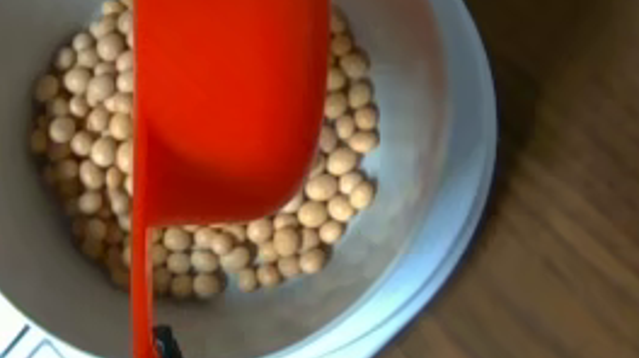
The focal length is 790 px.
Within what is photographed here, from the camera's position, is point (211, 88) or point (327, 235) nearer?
point (211, 88)

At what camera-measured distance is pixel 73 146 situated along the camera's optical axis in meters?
0.210

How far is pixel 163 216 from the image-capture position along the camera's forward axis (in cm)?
12.1

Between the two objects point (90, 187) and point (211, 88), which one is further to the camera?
point (90, 187)

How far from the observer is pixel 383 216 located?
7.80 inches

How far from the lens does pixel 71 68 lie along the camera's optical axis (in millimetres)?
213

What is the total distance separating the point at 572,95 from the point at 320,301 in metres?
0.111

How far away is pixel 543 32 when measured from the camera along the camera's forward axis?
0.843ft

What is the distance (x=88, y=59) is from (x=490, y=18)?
0.404 feet

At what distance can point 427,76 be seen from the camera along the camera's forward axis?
0.181 metres

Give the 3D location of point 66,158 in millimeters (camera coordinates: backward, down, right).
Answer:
(-211, -6, -70)

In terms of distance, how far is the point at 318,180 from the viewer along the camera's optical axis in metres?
0.211

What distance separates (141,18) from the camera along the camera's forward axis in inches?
4.39

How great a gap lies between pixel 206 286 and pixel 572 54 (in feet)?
0.426

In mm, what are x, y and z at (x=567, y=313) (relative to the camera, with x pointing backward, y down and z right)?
(-252, 40, 71)

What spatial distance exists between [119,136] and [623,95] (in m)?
0.147

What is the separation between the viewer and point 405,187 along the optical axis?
0.626 ft

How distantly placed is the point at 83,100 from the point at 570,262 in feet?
0.493

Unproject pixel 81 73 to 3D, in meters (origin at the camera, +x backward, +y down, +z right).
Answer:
(-0.212, -0.030, -0.066)

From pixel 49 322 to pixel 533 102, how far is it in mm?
159
